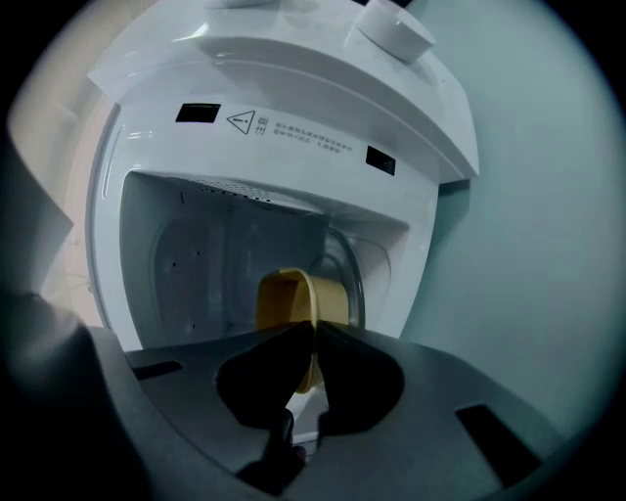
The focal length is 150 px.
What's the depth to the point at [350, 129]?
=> The point at [350, 129] sits about 65 mm away.
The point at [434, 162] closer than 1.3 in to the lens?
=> nope
